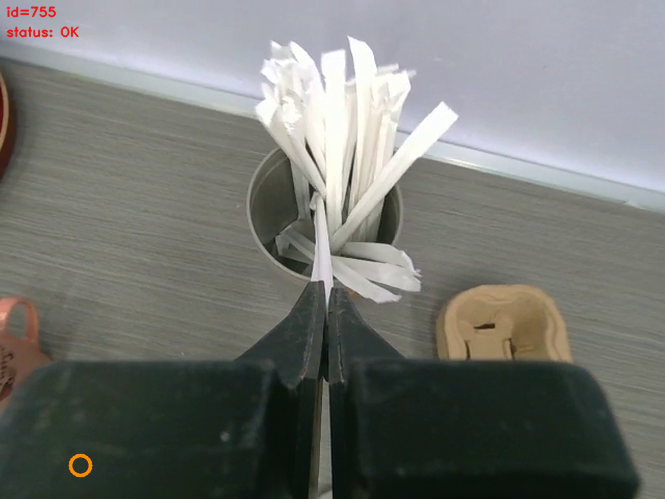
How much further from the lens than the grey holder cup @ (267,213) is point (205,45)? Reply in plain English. Point (205,45) sits 132 mm further back.
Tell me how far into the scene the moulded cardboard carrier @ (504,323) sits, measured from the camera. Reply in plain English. Its depth is about 381 mm.
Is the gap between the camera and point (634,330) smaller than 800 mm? yes
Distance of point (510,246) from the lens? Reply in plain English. About 432 mm from the camera.
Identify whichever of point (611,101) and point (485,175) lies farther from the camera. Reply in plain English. Point (485,175) is deeper.
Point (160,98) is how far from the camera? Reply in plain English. Depth: 463 mm.
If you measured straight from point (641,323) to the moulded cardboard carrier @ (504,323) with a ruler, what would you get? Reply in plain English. Around 160 mm, point to point.
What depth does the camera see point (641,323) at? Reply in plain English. Somewhere near 414 mm.
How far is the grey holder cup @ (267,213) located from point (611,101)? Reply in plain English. It's about 333 mm.
